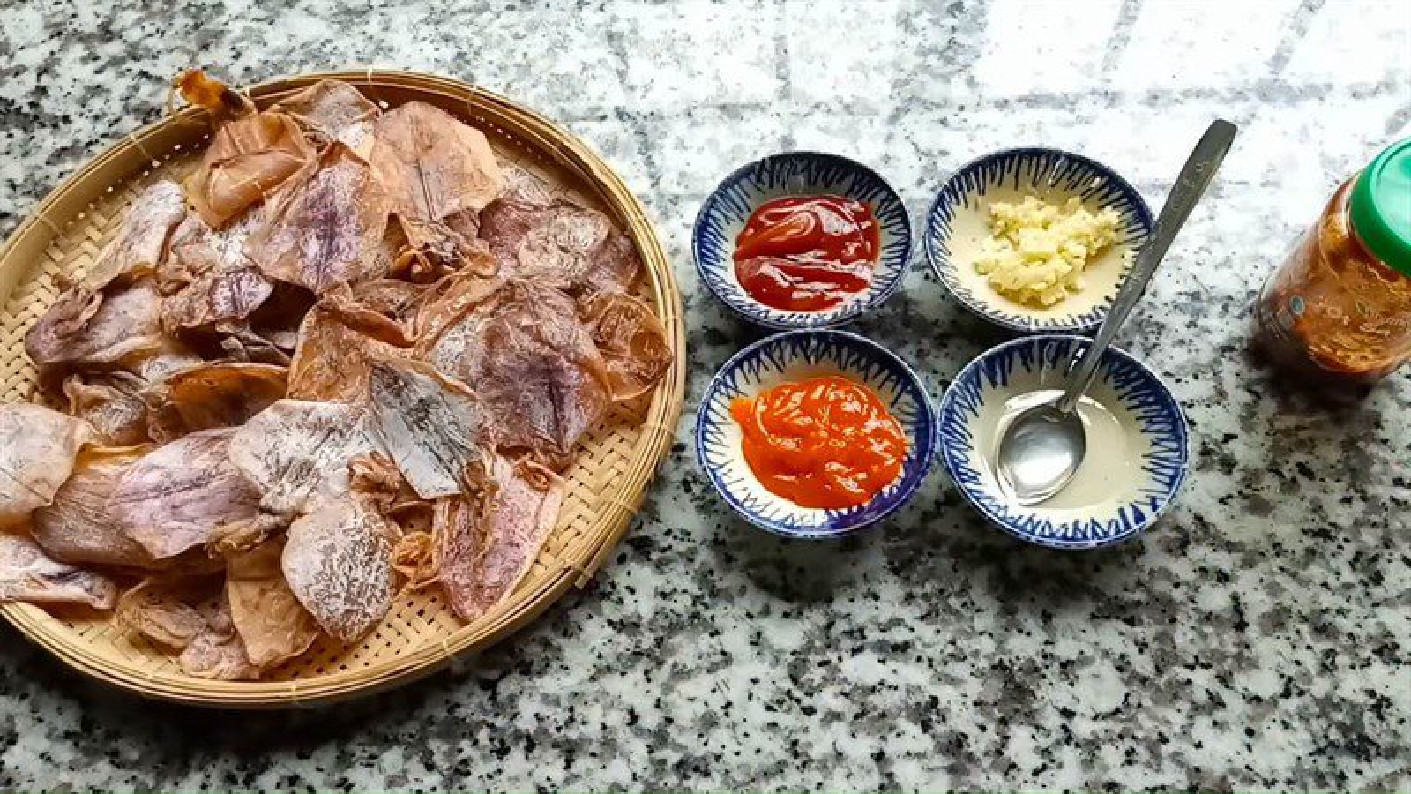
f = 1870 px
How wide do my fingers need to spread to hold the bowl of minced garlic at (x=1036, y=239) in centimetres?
9.0 centimetres
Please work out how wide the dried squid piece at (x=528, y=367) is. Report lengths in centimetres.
4.9 centimetres
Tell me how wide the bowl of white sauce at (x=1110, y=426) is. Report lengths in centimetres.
9.7 centimetres
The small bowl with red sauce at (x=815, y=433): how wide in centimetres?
9.1 centimetres
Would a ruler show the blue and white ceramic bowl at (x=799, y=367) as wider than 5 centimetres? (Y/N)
Y
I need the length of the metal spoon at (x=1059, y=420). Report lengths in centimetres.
16.3 centimetres
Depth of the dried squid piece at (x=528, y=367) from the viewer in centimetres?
71.6 centimetres
